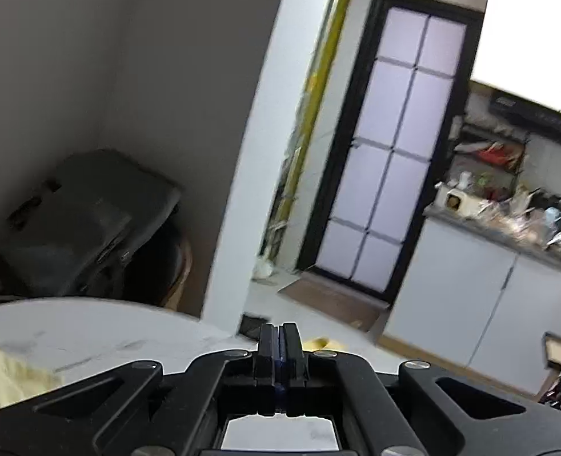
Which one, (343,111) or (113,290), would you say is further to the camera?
(343,111)

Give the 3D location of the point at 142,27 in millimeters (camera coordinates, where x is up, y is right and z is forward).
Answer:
(541, -372, 1012)

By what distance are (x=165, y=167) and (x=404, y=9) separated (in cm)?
206.3

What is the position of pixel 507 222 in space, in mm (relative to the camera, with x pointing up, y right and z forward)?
(27, 1089, 1829)

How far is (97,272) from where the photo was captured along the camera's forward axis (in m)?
0.838

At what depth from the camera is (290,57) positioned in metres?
0.998

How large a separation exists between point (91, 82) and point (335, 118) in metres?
1.798

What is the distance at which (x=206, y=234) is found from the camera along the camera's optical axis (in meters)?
1.019

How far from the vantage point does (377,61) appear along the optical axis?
8.063 feet

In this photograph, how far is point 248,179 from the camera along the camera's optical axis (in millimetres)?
1037

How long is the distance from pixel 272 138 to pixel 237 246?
0.973 feet

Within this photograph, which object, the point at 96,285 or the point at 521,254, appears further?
the point at 521,254

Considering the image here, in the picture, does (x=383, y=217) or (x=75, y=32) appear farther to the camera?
(x=383, y=217)

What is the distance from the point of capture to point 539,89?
170.6 cm

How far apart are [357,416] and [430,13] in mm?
2721

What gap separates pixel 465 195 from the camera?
6.280 ft

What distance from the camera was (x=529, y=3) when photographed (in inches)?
64.59

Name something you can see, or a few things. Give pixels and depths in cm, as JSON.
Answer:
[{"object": "round marble table", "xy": [102, 332], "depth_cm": 52.9}]
